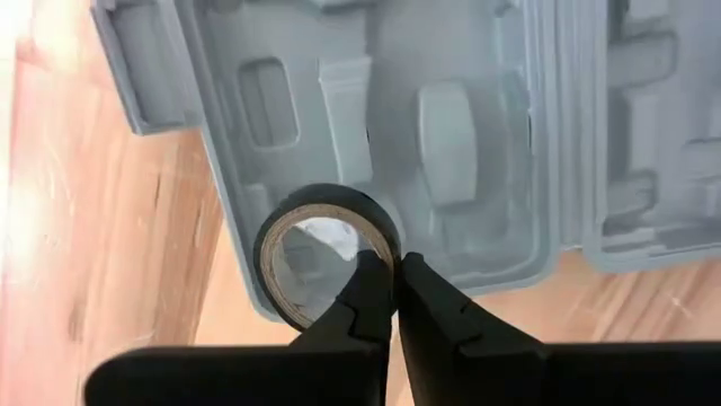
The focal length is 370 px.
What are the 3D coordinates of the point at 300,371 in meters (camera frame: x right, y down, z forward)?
(-0.006, 0.016, 0.034)

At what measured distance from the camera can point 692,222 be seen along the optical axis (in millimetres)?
140

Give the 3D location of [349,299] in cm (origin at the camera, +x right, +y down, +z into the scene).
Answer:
(-0.3, 1.9, 7.4)

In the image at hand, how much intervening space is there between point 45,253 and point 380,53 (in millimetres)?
173

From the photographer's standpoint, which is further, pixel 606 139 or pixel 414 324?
pixel 606 139

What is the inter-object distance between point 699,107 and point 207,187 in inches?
7.66

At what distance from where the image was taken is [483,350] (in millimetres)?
54

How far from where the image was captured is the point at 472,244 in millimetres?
153

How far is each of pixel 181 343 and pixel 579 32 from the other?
21.4 centimetres

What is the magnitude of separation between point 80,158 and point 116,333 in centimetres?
8.6

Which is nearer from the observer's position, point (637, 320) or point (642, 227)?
point (642, 227)

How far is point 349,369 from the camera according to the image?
3.4 cm

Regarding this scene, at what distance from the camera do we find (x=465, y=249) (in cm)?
15.3

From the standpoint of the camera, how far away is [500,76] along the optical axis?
0.437 ft

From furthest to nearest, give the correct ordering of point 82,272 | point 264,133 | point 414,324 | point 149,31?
point 82,272 → point 264,133 → point 149,31 → point 414,324

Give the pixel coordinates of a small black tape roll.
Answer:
(328, 254)

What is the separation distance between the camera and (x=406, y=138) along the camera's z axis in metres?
0.14

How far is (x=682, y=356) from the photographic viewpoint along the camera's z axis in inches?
1.37
